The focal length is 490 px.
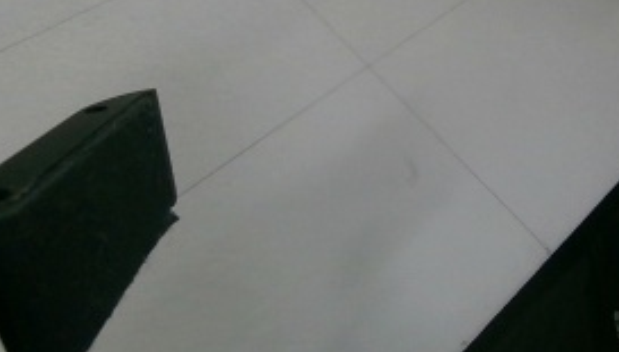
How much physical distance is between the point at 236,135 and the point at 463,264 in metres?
0.100

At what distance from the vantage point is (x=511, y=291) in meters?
0.177

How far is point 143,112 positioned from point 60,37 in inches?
5.84

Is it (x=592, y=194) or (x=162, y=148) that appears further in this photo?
(x=592, y=194)

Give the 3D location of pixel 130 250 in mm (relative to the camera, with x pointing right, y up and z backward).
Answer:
(-30, -13, -88)

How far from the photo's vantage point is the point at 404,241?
0.602 feet

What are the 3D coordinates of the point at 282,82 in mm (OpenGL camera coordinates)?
(-11, 39, -207)

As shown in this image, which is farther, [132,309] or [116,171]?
[132,309]

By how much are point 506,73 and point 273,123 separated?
10.8 centimetres

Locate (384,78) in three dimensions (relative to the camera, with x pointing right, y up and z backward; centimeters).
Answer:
(3.3, 4.2, -21.0)

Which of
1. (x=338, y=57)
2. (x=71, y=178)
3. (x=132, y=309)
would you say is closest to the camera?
(x=71, y=178)

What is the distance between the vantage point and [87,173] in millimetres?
77

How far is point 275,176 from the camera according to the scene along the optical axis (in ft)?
0.628

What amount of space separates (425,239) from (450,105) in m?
0.061

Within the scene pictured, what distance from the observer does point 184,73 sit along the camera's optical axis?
0.680 feet

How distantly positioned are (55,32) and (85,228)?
0.165 metres

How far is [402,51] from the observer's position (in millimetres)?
216

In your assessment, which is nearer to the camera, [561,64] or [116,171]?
[116,171]

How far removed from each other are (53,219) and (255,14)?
168 millimetres

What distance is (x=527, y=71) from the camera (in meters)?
0.215

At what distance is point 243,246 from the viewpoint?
0.181 meters

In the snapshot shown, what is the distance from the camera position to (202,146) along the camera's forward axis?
0.640 feet

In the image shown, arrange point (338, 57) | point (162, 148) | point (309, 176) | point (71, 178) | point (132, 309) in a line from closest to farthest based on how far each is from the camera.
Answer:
point (71, 178), point (162, 148), point (132, 309), point (309, 176), point (338, 57)
